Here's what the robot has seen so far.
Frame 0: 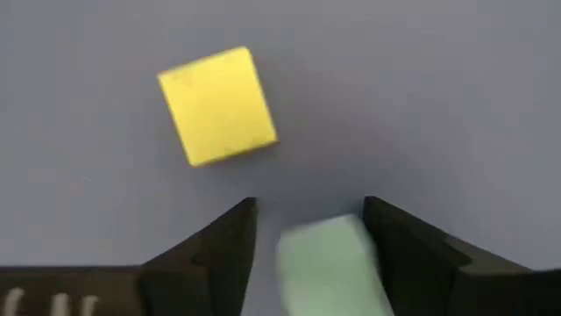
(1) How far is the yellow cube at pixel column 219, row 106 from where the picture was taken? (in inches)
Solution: 3.6 inches
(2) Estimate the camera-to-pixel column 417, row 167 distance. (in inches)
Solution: 4.3 inches
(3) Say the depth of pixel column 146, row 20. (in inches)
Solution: 3.9 inches
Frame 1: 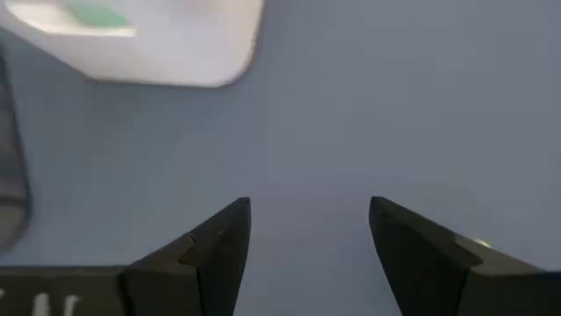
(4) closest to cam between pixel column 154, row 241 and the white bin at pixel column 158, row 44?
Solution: the white bin at pixel column 158, row 44
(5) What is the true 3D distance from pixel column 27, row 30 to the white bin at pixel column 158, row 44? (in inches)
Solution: 2.5 inches
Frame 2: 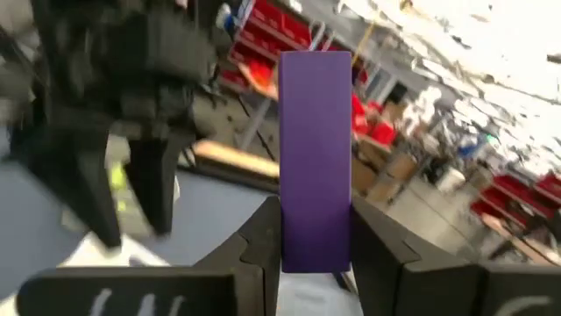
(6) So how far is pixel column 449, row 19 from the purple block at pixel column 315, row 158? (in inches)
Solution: 215.6 inches
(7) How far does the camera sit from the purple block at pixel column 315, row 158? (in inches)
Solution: 3.6 inches
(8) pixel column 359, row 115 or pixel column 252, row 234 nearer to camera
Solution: pixel column 252, row 234
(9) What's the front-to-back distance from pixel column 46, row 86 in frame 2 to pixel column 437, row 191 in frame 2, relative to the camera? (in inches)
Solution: 196.3 inches
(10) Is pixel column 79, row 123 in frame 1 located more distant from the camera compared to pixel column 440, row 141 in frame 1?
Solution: yep
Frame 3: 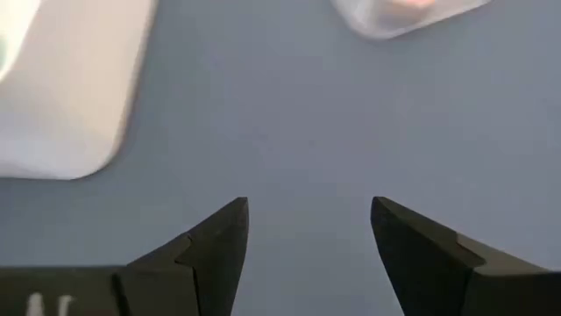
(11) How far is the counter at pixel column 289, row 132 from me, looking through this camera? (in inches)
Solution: 7.1 inches
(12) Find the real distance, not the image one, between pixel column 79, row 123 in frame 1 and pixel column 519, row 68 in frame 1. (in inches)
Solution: 10.4 inches
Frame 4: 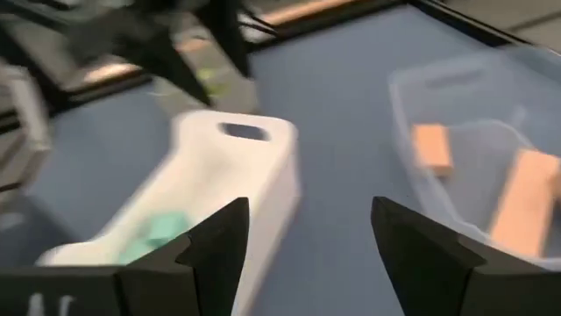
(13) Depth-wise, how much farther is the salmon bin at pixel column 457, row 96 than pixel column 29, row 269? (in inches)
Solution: 10.1 inches
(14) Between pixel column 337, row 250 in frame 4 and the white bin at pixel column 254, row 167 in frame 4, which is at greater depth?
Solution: the white bin at pixel column 254, row 167 in frame 4
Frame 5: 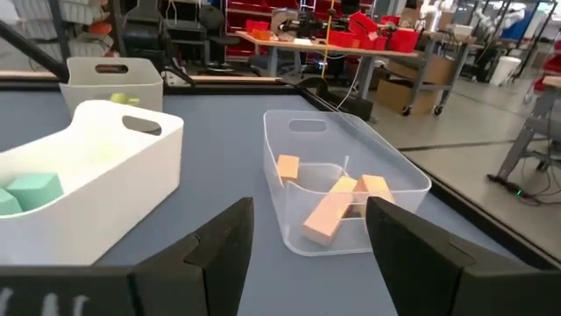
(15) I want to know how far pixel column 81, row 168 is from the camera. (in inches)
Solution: 13.3 inches
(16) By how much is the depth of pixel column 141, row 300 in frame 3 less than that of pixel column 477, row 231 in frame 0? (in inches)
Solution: 2.9 inches
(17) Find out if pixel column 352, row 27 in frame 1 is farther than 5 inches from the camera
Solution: yep
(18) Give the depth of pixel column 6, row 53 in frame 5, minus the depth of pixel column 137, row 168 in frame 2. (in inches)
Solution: 92.7 inches
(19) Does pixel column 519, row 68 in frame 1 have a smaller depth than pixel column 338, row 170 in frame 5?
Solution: yep
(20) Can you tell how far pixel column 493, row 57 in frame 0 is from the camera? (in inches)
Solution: 3.9 inches
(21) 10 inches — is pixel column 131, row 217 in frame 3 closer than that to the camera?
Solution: yep
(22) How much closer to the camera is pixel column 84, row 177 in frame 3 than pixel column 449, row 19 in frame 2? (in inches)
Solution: 166.2 inches
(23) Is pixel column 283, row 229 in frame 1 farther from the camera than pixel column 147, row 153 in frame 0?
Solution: yep
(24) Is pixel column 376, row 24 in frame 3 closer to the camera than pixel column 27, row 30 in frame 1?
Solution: nope
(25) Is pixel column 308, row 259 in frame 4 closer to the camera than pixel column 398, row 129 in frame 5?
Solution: yep
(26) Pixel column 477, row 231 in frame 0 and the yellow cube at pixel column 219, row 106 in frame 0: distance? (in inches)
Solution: 4.4 inches
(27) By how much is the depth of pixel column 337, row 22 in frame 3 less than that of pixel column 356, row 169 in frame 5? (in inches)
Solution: 7.7 inches
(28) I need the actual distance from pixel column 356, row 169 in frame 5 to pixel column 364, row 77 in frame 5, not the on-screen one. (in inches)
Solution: 116.2 inches
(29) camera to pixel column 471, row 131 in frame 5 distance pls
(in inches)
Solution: 125.1 inches
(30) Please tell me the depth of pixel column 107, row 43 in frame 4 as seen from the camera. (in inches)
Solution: 7.3 inches
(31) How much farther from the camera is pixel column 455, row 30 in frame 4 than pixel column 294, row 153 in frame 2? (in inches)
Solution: 14.5 inches
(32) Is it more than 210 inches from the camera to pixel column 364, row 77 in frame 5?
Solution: nope
